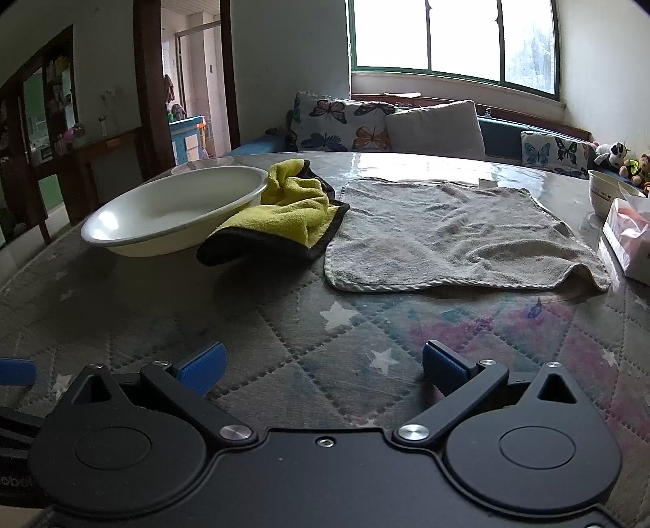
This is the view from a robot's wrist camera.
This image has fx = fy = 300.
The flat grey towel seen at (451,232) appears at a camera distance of 0.280 m.
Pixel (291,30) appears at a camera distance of 1.517 m.
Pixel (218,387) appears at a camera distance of 0.143 m.
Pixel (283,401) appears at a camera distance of 0.136 m.
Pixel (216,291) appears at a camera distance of 0.214 m.
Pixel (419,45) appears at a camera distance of 2.003 m.
